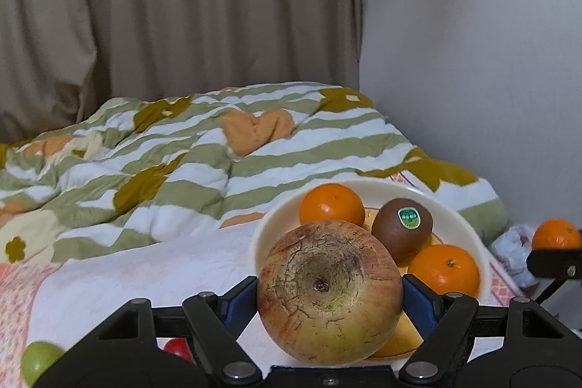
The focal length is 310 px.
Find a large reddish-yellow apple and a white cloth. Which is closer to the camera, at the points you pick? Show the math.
Large reddish-yellow apple: pixel (329, 293), depth: about 12.4 cm
White cloth: pixel (123, 273), depth: about 24.9 cm
Compare the depths: 12.4 < 24.9
Closer to the camera: large reddish-yellow apple
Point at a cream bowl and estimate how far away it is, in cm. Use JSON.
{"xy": [458, 230], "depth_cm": 27.9}
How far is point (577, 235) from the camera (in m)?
0.15
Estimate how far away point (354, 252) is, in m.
0.13
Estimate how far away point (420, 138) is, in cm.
102.4
